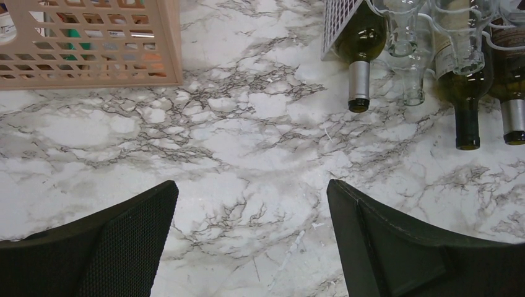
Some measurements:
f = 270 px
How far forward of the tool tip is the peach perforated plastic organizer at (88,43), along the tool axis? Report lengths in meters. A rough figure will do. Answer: 0.19 m.
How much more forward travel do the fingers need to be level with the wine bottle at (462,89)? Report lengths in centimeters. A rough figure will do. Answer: 25 cm.
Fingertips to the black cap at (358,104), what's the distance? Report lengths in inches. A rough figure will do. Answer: 10 in.
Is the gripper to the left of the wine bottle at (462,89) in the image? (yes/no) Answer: Yes.
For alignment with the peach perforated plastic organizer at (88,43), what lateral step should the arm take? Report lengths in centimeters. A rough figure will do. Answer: 18 cm to the left.
